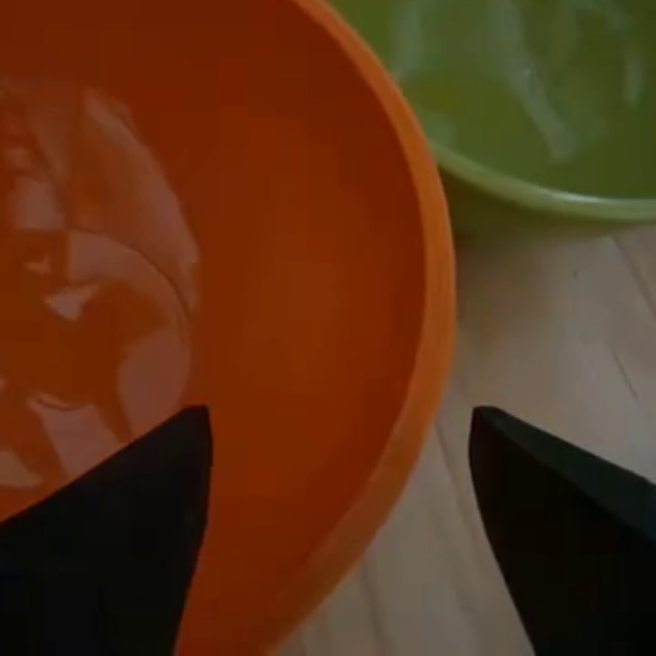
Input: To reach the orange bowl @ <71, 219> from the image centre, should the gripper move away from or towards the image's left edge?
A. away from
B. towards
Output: B
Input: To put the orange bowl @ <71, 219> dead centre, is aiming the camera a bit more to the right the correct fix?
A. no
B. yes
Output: A
